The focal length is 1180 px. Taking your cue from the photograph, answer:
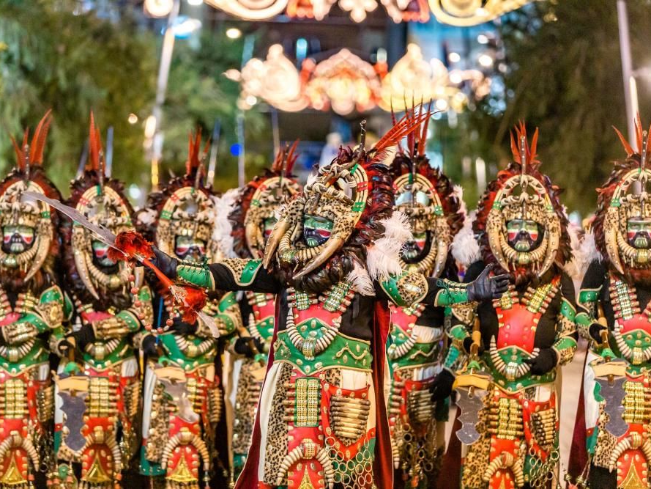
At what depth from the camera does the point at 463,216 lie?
27.8 ft

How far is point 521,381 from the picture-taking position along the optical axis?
24.8 ft

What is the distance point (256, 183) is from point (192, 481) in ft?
7.40

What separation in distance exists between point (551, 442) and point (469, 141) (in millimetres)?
11921

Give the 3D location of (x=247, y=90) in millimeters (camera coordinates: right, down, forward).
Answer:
(-1619, -3208, 24590)

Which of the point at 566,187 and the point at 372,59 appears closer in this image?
the point at 566,187

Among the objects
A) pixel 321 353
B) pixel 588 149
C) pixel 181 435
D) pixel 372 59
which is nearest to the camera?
pixel 321 353

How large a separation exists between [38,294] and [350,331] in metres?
2.51

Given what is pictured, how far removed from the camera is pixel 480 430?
7.53m

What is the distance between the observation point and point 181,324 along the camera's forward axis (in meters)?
8.02

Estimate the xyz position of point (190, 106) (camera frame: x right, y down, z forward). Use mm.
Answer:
(-2758, -2803, 23994)

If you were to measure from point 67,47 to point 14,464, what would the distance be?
9.43 m

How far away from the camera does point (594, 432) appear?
759 centimetres

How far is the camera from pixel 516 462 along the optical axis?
24.3 ft

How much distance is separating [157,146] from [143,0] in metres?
3.23

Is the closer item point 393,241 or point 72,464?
point 393,241

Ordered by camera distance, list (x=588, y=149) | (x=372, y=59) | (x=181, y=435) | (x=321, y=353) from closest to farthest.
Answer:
(x=321, y=353)
(x=181, y=435)
(x=588, y=149)
(x=372, y=59)

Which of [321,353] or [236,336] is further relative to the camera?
[236,336]

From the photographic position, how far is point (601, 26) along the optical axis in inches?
511

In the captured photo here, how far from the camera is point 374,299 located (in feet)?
21.9

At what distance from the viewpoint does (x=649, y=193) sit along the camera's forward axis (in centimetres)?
758

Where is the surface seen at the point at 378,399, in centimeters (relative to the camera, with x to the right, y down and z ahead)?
(30, 88, 669)

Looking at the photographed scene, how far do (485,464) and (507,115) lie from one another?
879cm
